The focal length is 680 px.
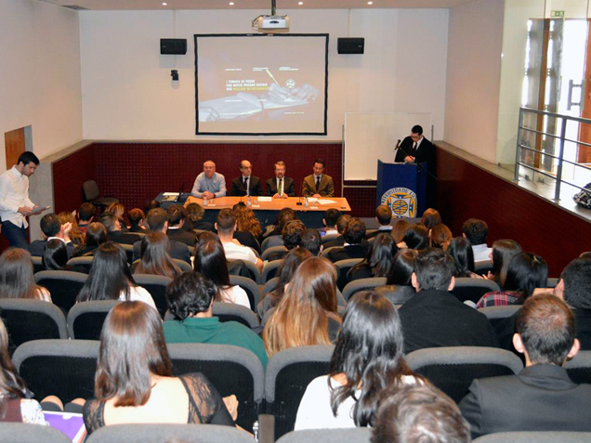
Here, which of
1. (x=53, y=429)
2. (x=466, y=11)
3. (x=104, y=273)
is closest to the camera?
(x=53, y=429)

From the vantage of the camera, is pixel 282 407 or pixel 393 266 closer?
pixel 282 407

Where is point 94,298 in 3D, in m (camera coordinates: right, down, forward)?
(-1.13, 0.43, 3.77)

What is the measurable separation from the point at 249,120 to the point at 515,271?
7.79m

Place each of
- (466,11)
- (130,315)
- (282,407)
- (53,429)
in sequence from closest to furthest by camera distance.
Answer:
(53,429), (130,315), (282,407), (466,11)

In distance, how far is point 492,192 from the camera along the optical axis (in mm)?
8412

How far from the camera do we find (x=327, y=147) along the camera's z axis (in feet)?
37.2

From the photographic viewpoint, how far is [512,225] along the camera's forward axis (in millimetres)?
7808

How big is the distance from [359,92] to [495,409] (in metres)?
9.34

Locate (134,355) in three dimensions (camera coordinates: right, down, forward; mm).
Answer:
(-532, 441, 2228)

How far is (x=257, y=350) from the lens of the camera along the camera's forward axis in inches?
119

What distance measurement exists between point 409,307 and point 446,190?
7.39m

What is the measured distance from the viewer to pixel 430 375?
2.72 m

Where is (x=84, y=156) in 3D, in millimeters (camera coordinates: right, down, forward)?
(-3360, -1035, 10696)

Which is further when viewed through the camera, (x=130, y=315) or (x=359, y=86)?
(x=359, y=86)

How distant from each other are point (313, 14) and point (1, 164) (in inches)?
215

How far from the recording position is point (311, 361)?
2.68 meters

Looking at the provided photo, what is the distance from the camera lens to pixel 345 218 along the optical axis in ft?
20.2

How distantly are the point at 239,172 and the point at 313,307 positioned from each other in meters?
8.34

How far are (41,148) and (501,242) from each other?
6.82 m

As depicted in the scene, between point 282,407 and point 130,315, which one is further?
point 282,407

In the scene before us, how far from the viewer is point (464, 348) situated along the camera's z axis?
2.69 meters

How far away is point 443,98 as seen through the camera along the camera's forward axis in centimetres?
1129
